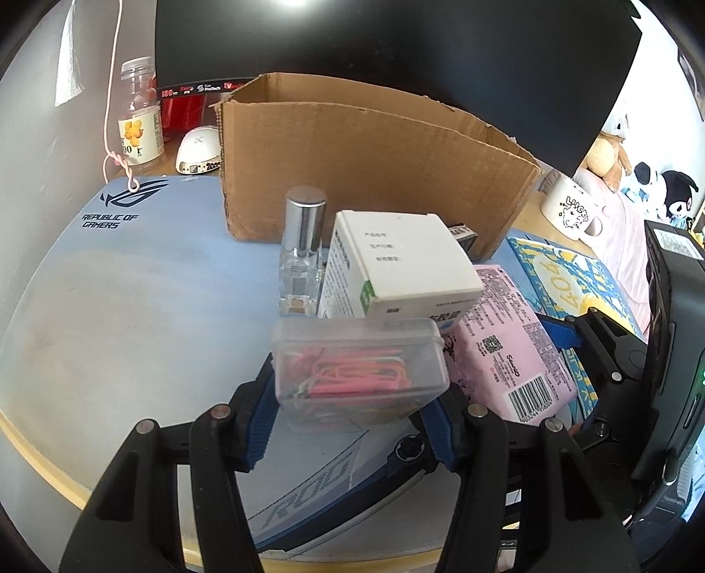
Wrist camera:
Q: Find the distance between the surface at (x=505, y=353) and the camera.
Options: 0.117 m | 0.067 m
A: 0.117 m
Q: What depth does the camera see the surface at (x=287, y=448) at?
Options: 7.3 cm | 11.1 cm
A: 11.1 cm
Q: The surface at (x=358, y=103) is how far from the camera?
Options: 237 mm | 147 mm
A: 237 mm
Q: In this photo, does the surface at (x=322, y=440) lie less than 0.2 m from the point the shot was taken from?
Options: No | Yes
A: Yes
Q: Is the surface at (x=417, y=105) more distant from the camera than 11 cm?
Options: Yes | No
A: Yes
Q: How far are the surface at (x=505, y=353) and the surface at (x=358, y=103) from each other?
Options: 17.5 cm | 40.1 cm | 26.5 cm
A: 26.5 cm
